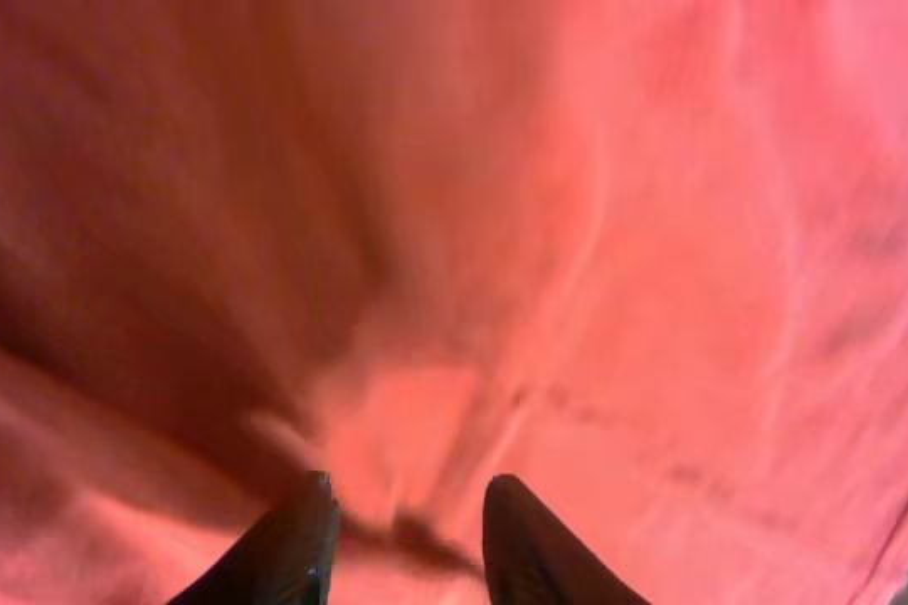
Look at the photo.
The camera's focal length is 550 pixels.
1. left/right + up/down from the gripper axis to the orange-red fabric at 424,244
Right 0.4 cm, up 3.3 cm.
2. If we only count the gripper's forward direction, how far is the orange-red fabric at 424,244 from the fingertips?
4.1 cm.
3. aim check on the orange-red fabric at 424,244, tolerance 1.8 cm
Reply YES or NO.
NO.
